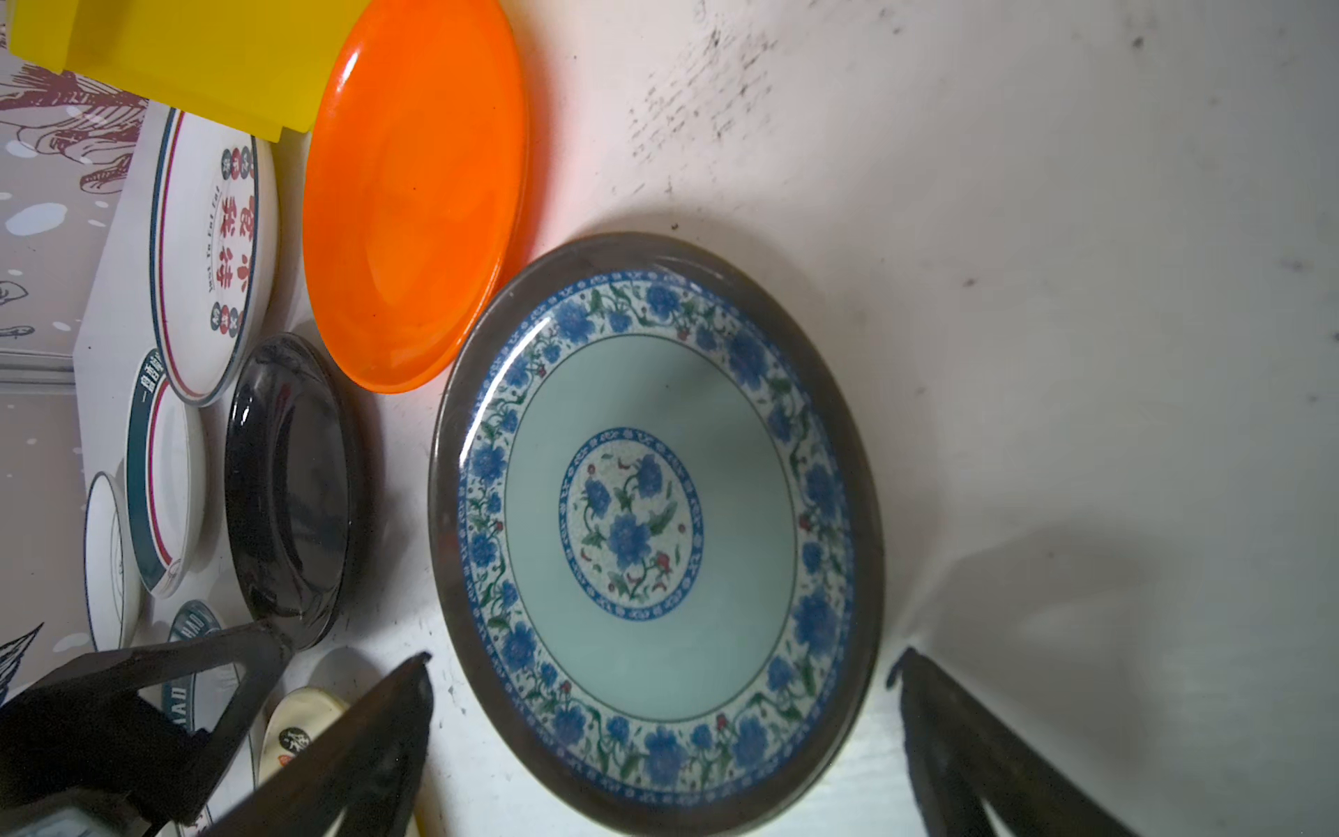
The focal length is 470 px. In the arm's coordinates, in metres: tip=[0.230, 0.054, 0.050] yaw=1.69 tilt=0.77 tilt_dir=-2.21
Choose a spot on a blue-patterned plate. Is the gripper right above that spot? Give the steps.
Blue-patterned plate: at (657, 547)
Where the gripper would land: (740, 619)
Gap right in the picture ≈ -0.025 m
Gap up in the picture ≈ 0.015 m
Picture right, in the arm's axes = (cos(yaw), sin(yaw)) = (cos(1.69), sin(1.69)) = (-0.119, 0.993)
Picture up, in the arm's axes = (-sin(yaw), cos(yaw)) = (-0.993, -0.119)
Move = gap right × picture right + gap up × picture up = -0.025 × (-0.119, 0.993) + 0.015 × (-0.993, -0.119) = (-0.012, -0.027) m
Goal = tip + move = (0.230, 0.054) + (-0.012, -0.027) = (0.218, 0.027) m
Distance to move = √((-0.012)² + (-0.027)²) = 0.030 m
Lined up (within 0.02 m)? 0.030 ≥ 0.02, so no
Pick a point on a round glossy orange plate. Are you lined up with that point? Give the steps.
Round glossy orange plate: at (415, 161)
Where the gripper would land: (740, 619)
Gap right in the picture ≈ -0.146 m
Gap up in the picture ≈ 0.154 m
Picture right, in the arm's axes = (cos(yaw), sin(yaw)) = (cos(1.69), sin(1.69)) = (-0.119, 0.993)
Picture up, in the arm's axes = (-sin(yaw), cos(yaw)) = (-0.993, -0.119)
Move = gap right × picture right + gap up × picture up = -0.146 × (-0.119, 0.993) + 0.154 × (-0.993, -0.119) = (-0.136, -0.163) m
Goal = tip + move = (0.230, 0.054) + (-0.136, -0.163) = (0.094, -0.109) m
Distance to move = √((-0.136)² + (-0.163)²) = 0.212 m
Lined up (within 0.02 m)? 0.212 ≥ 0.02, so no
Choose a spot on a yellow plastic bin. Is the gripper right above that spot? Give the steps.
Yellow plastic bin: at (234, 62)
Where the gripper would land: (740, 619)
Gap right in the picture ≈ -0.225 m
Gap up in the picture ≈ 0.203 m
Picture right, in the arm's axes = (cos(yaw), sin(yaw)) = (cos(1.69), sin(1.69)) = (-0.119, 0.993)
Picture up, in the arm's axes = (-sin(yaw), cos(yaw)) = (-0.993, -0.119)
Move = gap right × picture right + gap up × picture up = -0.225 × (-0.119, 0.993) + 0.203 × (-0.993, -0.119) = (-0.175, -0.248) m
Goal = tip + move = (0.230, 0.054) + (-0.175, -0.248) = (0.055, -0.194) m
Distance to move = √((-0.175)² + (-0.248)²) = 0.304 m
Lined up (within 0.02 m)? 0.304 ≥ 0.02, so no
